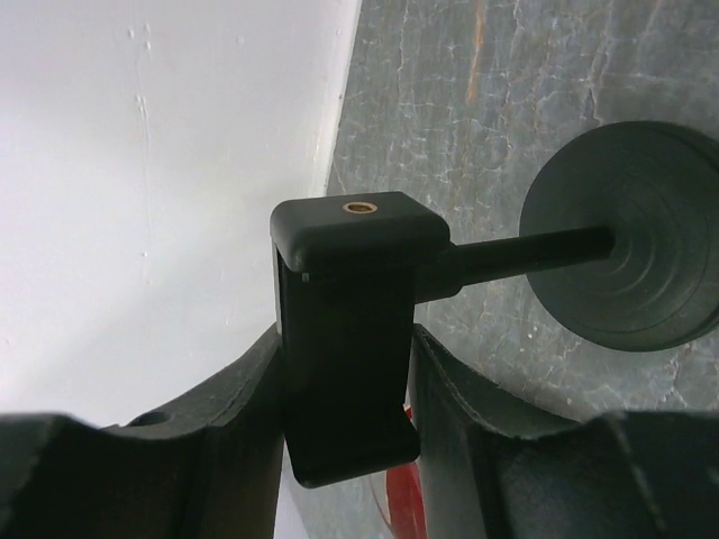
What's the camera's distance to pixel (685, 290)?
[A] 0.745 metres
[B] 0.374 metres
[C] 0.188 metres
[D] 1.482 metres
[C] 0.188 metres
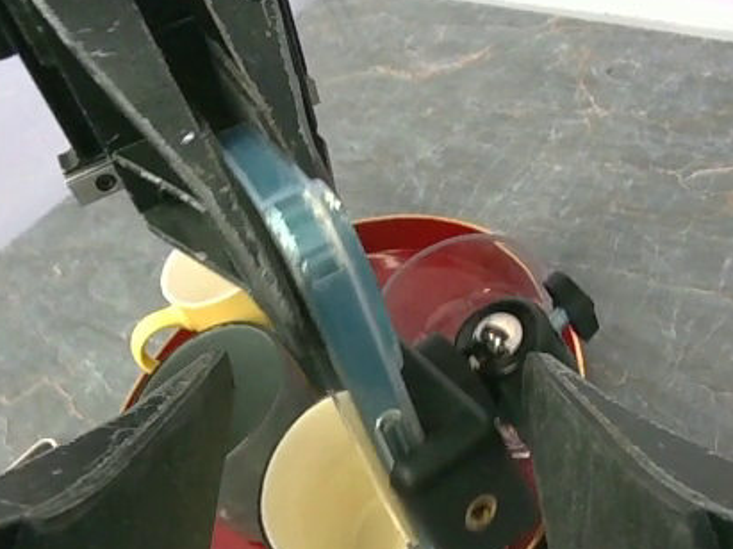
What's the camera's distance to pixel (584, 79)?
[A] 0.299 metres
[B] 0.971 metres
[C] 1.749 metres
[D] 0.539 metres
[D] 0.539 metres
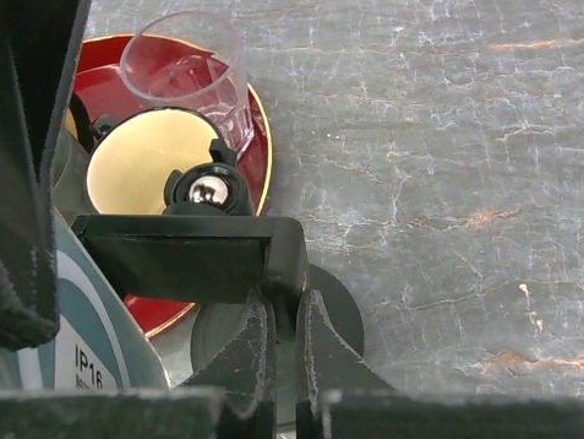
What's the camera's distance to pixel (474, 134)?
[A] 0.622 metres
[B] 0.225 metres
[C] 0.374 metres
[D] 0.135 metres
[C] 0.374 metres
